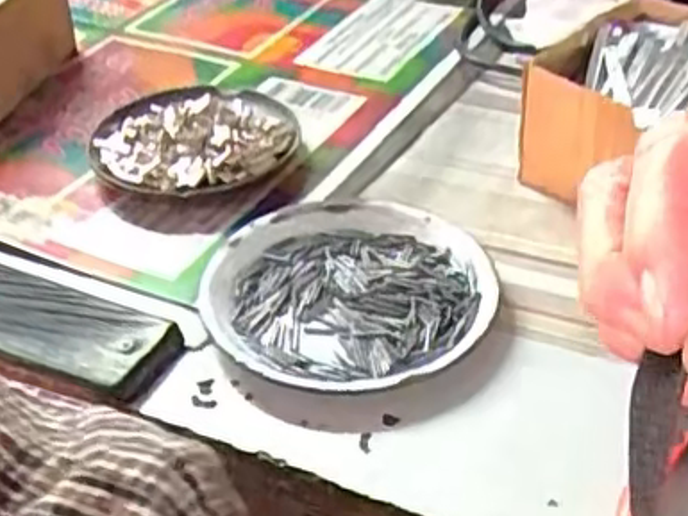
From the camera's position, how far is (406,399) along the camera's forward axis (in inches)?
16.55

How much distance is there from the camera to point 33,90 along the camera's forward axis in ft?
2.04

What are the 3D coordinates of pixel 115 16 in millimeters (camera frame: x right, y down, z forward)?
(-169, -179, 763)

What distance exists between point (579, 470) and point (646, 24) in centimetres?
29.6

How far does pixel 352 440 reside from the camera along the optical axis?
40.9cm

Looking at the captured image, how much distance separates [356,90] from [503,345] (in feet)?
0.83

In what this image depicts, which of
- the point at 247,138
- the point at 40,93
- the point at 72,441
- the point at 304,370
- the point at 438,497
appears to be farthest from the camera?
the point at 40,93

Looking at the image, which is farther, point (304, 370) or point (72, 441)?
point (304, 370)

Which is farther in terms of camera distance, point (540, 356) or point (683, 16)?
point (683, 16)

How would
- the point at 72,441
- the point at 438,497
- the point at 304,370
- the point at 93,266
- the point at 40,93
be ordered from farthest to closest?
the point at 40,93 → the point at 93,266 → the point at 304,370 → the point at 438,497 → the point at 72,441

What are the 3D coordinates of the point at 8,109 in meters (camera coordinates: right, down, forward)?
(-0.195, -0.086, 0.599)

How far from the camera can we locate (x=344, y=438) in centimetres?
41.1

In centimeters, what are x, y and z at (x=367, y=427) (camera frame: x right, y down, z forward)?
(1.0, 7.1, 41.7)

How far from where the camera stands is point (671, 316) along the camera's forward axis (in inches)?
7.29

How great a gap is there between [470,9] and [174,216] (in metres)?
0.30

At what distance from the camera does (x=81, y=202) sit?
1.805 ft

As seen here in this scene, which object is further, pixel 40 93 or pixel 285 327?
pixel 40 93

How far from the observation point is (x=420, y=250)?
0.50 m

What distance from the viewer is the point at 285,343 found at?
17.91 inches

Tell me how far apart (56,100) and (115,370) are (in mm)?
246

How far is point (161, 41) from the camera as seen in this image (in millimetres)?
717

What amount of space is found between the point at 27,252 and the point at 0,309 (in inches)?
2.06

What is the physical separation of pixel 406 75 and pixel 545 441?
317 mm
